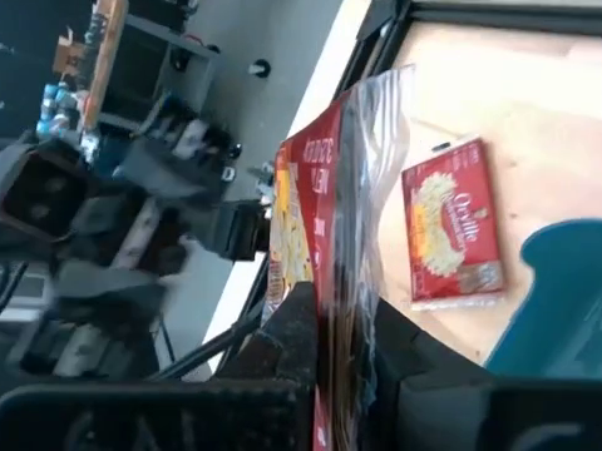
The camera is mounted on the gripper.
Of point (x=23, y=253) and point (x=396, y=367), the one farther from the camera is point (x=23, y=253).
Of point (x=262, y=88) and point (x=403, y=60), the one farther from the camera is point (x=262, y=88).
Of point (x=203, y=18) and point (x=114, y=345), the one farther from the camera is point (x=203, y=18).
Looking through the camera, point (x=528, y=353) is about 331mm away.
From point (x=396, y=367) to point (x=114, y=345) it is 205mm.
